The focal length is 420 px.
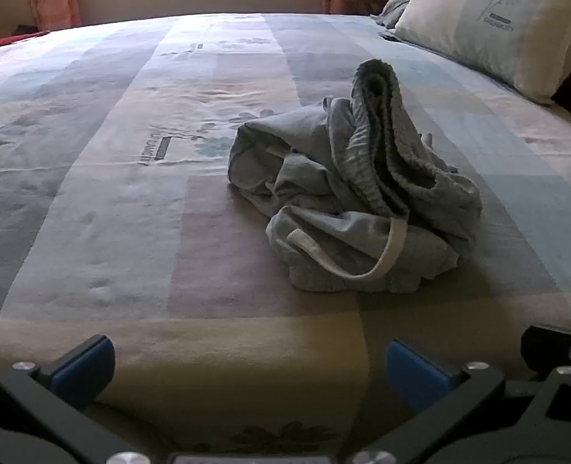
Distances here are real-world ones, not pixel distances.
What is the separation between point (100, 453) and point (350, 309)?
0.33m

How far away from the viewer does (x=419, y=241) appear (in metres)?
0.34

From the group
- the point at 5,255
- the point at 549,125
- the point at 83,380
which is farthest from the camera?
the point at 549,125

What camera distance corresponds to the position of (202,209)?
1.560 feet

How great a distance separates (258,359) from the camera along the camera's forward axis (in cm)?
33.0

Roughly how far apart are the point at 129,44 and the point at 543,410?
1.31m

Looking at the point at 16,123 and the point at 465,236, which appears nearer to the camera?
the point at 465,236

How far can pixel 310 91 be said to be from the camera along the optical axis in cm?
78.1

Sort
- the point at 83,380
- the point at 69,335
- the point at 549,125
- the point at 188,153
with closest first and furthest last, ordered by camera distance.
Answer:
the point at 83,380 < the point at 69,335 < the point at 188,153 < the point at 549,125

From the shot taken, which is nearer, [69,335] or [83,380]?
[83,380]

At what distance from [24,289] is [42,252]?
0.06 meters

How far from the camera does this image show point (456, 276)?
40.8 centimetres

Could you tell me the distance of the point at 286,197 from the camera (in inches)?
16.56

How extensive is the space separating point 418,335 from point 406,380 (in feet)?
0.81

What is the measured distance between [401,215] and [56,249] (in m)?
0.35

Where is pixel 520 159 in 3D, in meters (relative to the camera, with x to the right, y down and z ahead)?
(0.395, -0.122, 0.622)

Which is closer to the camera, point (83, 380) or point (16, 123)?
point (83, 380)

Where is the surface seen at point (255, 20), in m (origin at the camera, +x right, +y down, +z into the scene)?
(-0.102, -0.789, 1.434)

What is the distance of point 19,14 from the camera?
2.11 meters

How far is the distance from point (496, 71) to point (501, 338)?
34.48 inches

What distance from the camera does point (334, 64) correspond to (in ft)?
3.10

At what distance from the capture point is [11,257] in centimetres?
39.6

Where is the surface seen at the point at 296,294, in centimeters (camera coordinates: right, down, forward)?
(1.0, 5.7, 38.3)
